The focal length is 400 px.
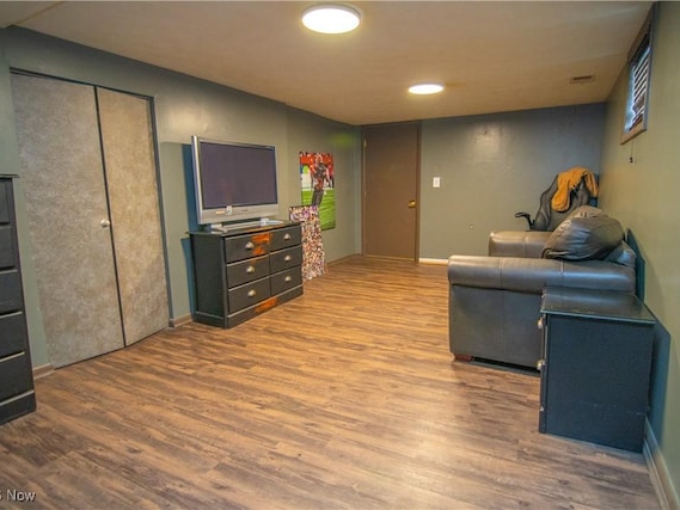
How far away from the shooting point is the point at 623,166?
3.10 m

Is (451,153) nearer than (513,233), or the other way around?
(513,233)

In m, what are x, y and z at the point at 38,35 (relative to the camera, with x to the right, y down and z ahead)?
(-1.89, -1.38, 2.56)

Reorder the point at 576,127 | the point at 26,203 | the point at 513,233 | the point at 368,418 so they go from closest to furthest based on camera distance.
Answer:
the point at 368,418 < the point at 26,203 < the point at 513,233 < the point at 576,127

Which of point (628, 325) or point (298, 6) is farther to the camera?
point (298, 6)

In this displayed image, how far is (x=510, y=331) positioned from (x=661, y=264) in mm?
923

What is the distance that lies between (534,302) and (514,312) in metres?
0.13

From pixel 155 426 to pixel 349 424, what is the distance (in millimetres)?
1013

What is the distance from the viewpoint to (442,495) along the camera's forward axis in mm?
1585

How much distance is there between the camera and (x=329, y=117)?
5749 millimetres

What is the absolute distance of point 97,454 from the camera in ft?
6.24

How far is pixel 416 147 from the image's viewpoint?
6085 mm

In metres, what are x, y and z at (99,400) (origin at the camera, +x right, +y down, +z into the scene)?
(-1.41, 0.86, 2.39)

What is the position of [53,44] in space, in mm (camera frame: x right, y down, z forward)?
(-1853, -1362, 2628)

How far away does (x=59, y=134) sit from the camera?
272 centimetres

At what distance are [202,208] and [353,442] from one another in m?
2.41

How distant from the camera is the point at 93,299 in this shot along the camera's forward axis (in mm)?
2985

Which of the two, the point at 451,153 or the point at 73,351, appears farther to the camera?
the point at 451,153

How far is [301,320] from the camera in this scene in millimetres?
3686

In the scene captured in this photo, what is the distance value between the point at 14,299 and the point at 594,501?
2.87 metres

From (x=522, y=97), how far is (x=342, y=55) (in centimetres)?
260

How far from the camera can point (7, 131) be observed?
7.92ft

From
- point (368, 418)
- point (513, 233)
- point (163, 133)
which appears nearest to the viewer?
point (368, 418)
